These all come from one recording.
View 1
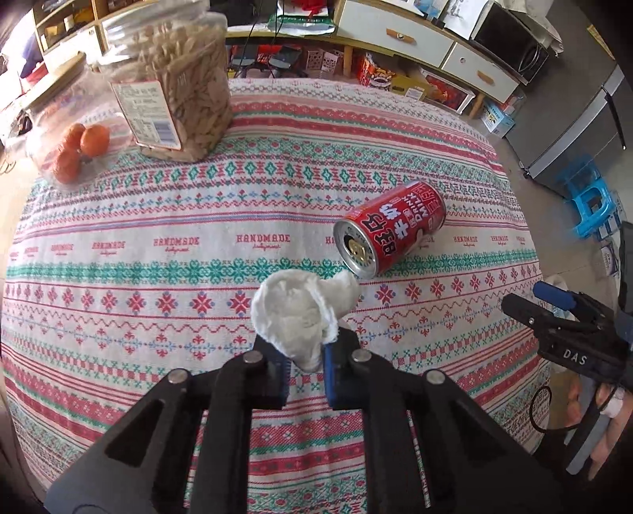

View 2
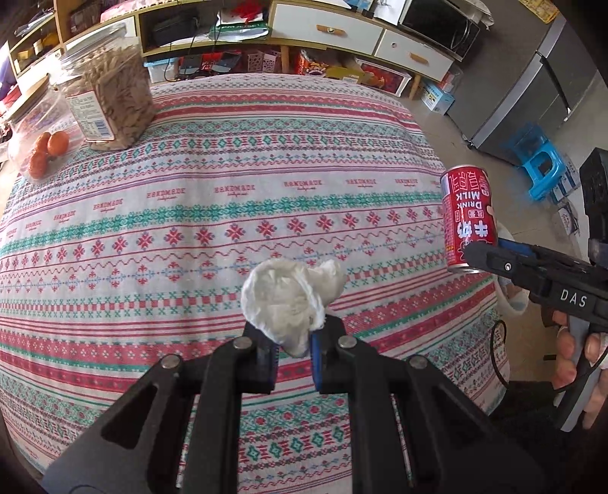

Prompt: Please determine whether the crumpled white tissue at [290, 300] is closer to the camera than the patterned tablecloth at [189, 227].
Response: Yes.

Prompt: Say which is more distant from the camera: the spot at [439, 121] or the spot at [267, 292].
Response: I'd go with the spot at [439, 121].

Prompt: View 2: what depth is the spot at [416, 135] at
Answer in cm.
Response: It's 34.5cm away.

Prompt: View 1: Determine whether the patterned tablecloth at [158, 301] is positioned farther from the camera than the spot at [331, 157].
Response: No.

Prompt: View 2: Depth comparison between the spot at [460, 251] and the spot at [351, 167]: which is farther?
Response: The spot at [351, 167] is the farther one.

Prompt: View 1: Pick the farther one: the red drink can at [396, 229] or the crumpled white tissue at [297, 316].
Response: That's the red drink can.

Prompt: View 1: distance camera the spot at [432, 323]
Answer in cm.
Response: The depth is 18.4cm.

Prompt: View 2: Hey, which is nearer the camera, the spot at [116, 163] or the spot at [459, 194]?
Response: The spot at [459, 194] sits closer.

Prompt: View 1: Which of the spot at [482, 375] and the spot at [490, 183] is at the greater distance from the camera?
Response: That's the spot at [490, 183].

